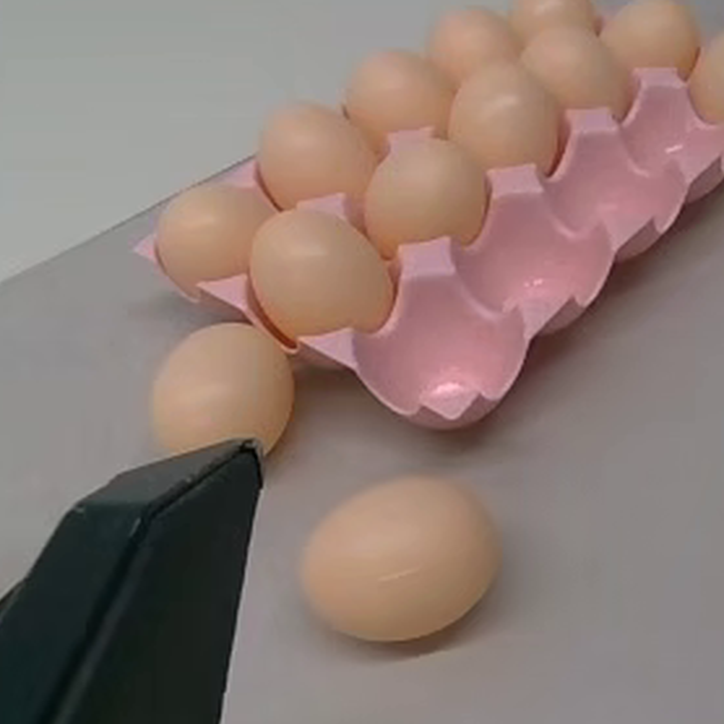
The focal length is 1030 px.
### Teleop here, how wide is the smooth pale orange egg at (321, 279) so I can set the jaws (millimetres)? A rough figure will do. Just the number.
39

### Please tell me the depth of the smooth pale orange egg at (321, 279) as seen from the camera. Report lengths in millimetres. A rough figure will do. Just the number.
284

